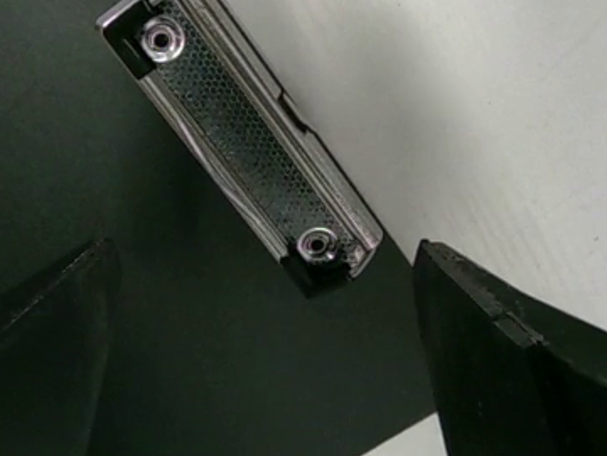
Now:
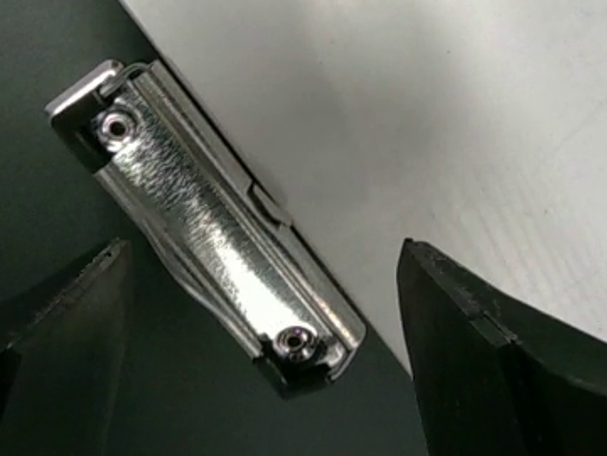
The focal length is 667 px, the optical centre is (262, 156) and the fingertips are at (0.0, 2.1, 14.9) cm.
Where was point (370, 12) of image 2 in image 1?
out of view
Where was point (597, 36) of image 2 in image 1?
out of view
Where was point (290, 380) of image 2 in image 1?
[314, 280]
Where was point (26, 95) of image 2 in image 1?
[79, 9]
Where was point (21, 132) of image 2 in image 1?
[73, 43]
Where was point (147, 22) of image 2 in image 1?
out of view
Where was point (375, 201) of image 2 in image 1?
[390, 113]
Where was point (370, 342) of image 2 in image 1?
[386, 245]
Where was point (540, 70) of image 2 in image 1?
out of view
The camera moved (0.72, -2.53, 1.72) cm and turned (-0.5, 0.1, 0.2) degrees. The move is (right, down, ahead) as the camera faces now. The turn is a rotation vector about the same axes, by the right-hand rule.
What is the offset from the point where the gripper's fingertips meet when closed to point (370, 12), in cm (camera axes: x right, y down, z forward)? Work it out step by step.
Same point in image 1: out of view, so can't triangulate
Depth ≈ 15.3 cm
Right of the camera = (x − centre x) × depth / focal length = (370 − 262) × 15.3 / 667 = 2.5 cm
Down from the camera = (y − centre y) × depth / focal length = (12 − 156) × 15.3 / 667 = -3.3 cm
Offset = (right, down, depth) − fingertips = (2.5, -3.3, 15.3) − (0.0, 2.1, 14.9) = (2.5, -5.4, 0.4) cm
Between the fingers? no
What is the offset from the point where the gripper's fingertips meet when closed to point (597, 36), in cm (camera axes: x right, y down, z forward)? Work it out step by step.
Same point in image 1: out of view, so can't triangulate
Depth ≈ 15.6 cm
Right of the camera = (x − centre x) × depth / focal length = (597 − 262) × 15.6 / 667 = 7.8 cm
Down from the camera = (y − centre y) × depth / focal length = (36 − 156) × 15.6 / 667 = -2.8 cm
Offset = (right, down, depth) − fingertips = (7.8, -2.8, 15.6) − (0.0, 2.1, 14.9) = (7.8, -4.9, 0.7) cm
Between the fingers? no
